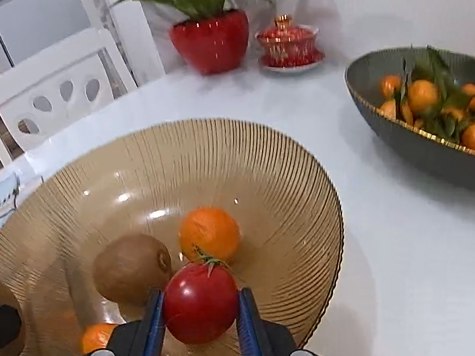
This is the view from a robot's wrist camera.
Cropping slivers off the image's lower edge, which object is lost sooner, the red tomato at (201, 296) or the big orange at (209, 230)?
=> the red tomato
Suppose you skip the big orange at (209, 230) except when it is nearer the camera than the red tomato at (201, 296). Do you skip the big orange at (209, 230)?
=> yes
